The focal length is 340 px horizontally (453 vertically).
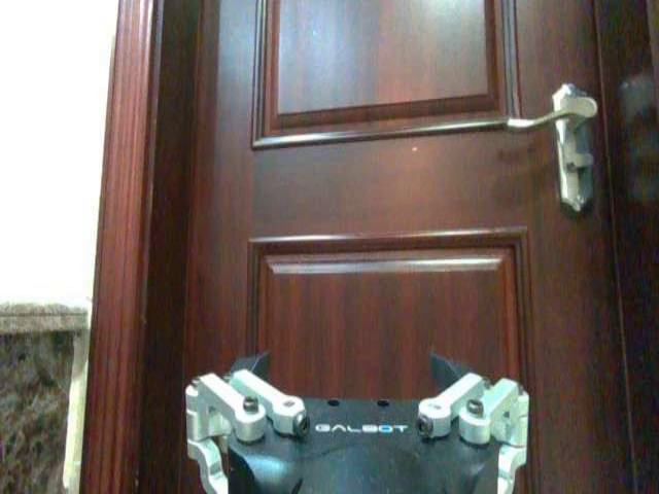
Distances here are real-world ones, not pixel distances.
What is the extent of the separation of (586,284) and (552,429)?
6.49 inches

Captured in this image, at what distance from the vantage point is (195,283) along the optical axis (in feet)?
1.958

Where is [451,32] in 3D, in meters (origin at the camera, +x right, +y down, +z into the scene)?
(0.195, -0.276, 0.565)

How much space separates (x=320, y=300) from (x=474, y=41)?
409 mm

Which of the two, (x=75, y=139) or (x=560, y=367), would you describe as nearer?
(x=560, y=367)

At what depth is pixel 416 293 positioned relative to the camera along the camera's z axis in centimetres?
53.3

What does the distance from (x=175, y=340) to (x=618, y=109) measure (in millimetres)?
724

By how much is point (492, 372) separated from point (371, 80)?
40.4 cm

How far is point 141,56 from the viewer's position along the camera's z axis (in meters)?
0.538

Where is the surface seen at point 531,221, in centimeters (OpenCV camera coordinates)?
(29.8, -3.3, 51.1)

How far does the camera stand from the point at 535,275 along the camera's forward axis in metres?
0.503

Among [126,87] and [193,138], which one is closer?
[126,87]

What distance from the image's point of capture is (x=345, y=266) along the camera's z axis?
1.831ft

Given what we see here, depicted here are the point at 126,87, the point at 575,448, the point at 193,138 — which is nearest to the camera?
the point at 575,448

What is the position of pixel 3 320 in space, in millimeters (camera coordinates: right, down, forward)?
(-367, 58, 371)

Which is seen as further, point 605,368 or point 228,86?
point 228,86

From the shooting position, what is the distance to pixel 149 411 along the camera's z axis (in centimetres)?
51.1

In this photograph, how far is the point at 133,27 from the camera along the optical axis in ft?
1.789

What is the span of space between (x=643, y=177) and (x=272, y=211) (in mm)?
529

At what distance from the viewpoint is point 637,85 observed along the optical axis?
44.4cm

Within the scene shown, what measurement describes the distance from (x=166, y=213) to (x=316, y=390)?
0.329 meters

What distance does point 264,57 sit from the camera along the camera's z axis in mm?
624

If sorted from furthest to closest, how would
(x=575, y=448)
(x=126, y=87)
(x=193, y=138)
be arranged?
(x=193, y=138) > (x=126, y=87) > (x=575, y=448)
